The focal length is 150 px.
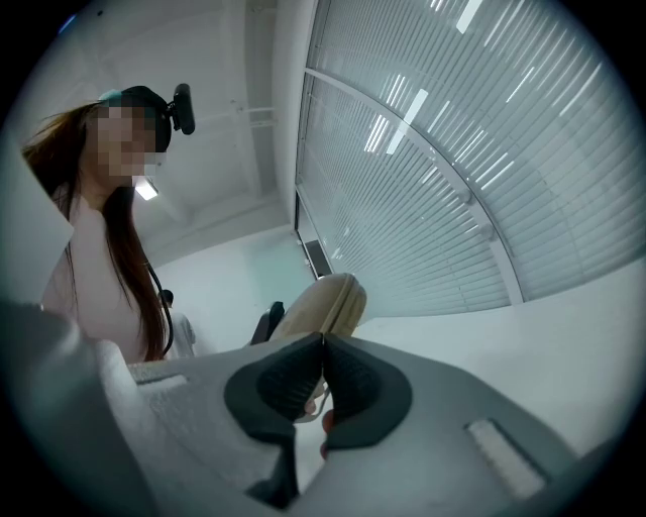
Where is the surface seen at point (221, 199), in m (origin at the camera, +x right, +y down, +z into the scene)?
(-2.003, -1.135, 2.549)

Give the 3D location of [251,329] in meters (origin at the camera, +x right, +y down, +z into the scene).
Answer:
(-0.985, 0.994, 1.856)

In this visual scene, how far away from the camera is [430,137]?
0.301 m

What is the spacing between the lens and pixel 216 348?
1676 millimetres

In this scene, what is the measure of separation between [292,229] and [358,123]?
6.894ft

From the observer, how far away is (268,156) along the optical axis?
2.228m

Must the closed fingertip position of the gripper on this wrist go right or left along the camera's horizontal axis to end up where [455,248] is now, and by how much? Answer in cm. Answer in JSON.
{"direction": "right", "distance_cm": 38.5}

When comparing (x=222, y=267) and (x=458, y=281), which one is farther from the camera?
(x=222, y=267)

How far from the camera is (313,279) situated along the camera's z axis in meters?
2.251

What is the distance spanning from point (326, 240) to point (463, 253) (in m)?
1.043

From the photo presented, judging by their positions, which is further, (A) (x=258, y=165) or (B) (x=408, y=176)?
(A) (x=258, y=165)

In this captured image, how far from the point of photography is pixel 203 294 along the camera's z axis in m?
1.893

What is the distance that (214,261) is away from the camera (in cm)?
210.3

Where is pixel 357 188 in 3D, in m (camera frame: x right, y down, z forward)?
(0.168, -0.340, 0.701)

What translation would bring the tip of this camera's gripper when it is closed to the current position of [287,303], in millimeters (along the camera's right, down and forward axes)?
(-511, 602, 1964)

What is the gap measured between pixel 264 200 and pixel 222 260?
1.360 m

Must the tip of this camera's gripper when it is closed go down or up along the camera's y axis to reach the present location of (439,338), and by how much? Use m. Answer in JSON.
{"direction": "down", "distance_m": 0.163}

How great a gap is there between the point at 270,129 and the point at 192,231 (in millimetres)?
2197

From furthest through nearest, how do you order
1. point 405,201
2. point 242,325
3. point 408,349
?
1. point 242,325
2. point 405,201
3. point 408,349

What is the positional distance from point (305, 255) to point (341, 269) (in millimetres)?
1271

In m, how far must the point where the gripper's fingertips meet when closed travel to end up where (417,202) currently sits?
0.507

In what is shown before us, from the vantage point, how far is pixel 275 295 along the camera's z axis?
207.9 cm

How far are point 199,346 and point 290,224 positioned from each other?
7.864ft

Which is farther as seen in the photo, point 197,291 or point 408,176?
point 197,291

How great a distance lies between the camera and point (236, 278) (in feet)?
6.781

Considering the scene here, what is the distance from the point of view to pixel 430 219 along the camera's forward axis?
0.409 meters

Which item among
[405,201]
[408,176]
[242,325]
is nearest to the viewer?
[408,176]
